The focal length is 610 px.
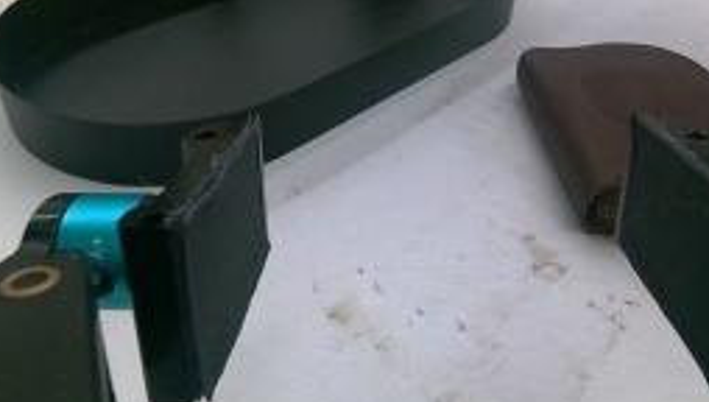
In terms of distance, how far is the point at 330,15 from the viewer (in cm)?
34.5

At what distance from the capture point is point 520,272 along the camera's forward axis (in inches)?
8.35

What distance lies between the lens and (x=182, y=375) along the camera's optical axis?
0.081m

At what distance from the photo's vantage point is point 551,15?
35.8 cm

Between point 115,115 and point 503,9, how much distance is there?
0.206m

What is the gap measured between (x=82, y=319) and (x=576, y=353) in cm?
16.2

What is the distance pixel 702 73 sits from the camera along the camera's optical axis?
0.263m

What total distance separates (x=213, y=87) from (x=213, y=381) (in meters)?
0.221

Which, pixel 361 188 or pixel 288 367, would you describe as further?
pixel 361 188

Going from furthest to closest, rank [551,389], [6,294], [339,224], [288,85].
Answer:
[288,85], [339,224], [551,389], [6,294]

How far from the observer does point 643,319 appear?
0.199m

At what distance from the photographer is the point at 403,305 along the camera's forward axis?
202mm

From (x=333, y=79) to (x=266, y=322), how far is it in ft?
0.344

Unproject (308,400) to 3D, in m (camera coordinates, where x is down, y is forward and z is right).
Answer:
(0.056, 0.178, -0.013)

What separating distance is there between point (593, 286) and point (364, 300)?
0.080 m

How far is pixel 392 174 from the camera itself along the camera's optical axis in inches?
9.74

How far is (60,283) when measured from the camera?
2.76 inches

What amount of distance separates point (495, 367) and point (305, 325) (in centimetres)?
6.0

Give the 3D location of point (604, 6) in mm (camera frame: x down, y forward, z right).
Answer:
(-124, 369, 160)

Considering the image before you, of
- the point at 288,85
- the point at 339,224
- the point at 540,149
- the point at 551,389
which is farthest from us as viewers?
the point at 288,85

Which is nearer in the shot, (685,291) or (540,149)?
(685,291)

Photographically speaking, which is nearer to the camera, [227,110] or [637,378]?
[637,378]

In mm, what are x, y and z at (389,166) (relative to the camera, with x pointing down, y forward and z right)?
(-15, 251, 15)
